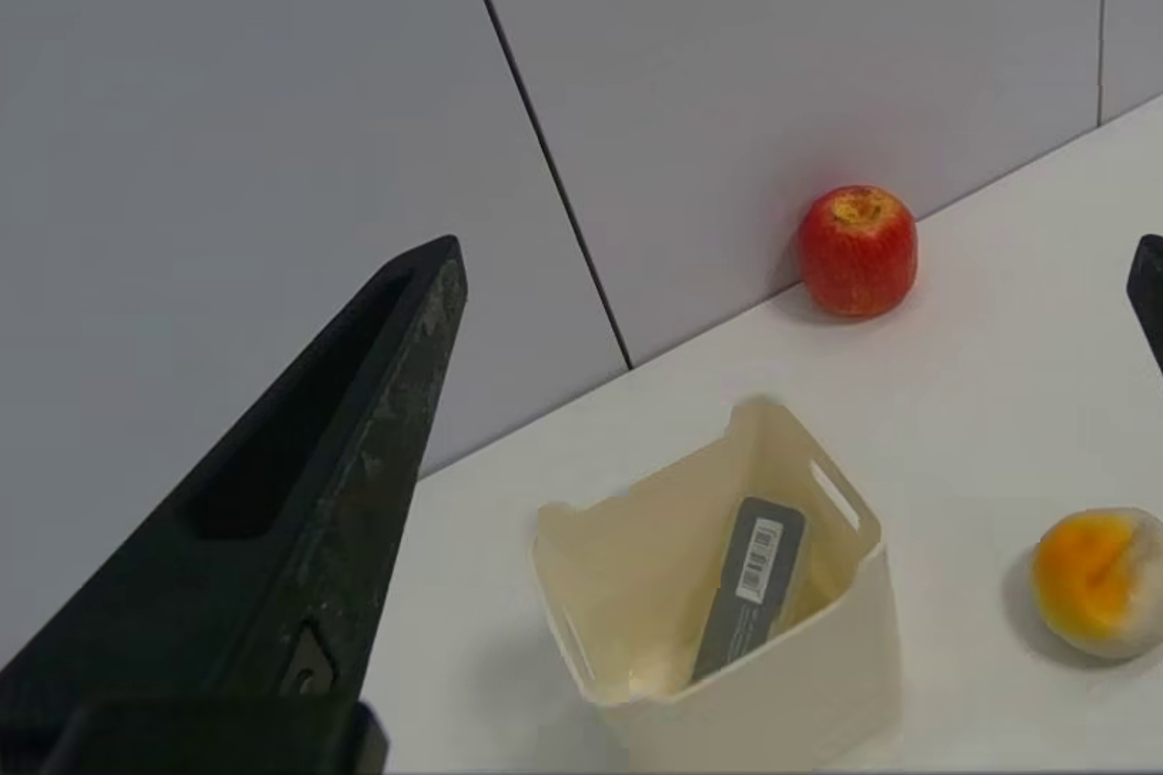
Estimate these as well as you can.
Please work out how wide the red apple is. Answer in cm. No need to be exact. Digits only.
7
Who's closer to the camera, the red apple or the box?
box
